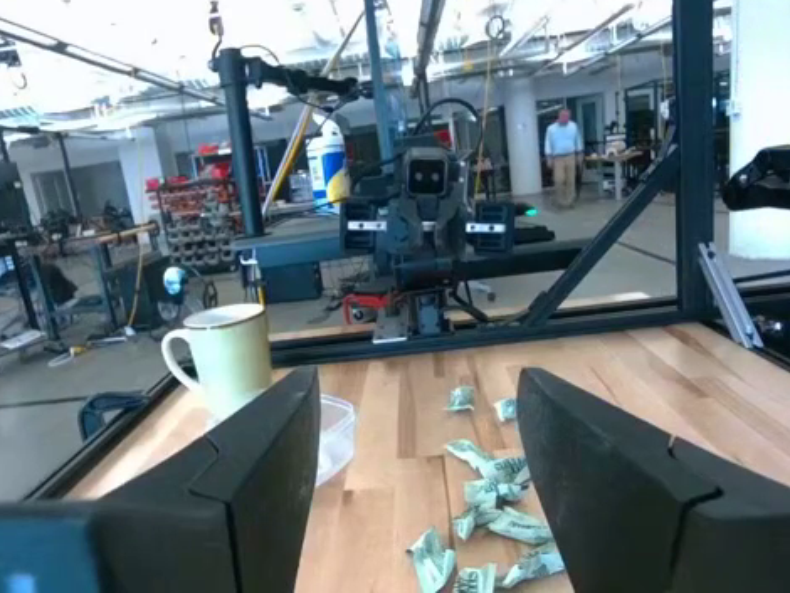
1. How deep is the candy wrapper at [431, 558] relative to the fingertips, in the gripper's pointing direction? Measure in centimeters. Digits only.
13.8
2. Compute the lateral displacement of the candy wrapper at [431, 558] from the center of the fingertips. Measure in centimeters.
right by 2.3
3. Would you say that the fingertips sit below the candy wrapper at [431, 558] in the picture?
no
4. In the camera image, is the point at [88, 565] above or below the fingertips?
below
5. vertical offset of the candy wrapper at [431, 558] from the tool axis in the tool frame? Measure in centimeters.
down by 18.6
